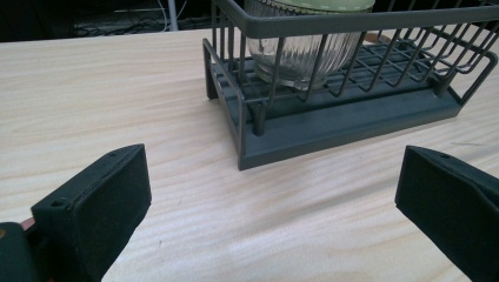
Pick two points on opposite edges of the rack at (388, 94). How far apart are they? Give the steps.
Real span ≈ 24.6 cm
Edge pixels: (206, 85), (479, 85)
Apparent span = 479 - 206 = 273 px
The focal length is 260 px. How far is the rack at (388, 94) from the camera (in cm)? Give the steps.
Distance = focal length × real span / apparent span = 260 × 24.6 / 273 = 23.4 cm
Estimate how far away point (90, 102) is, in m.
0.23
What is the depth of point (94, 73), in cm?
26.6
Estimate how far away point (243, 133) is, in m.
0.16
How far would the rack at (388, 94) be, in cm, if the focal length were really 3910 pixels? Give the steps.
Distance = focal length × real span / apparent span = 3910 × 24.6 / 273 = 352.3 cm
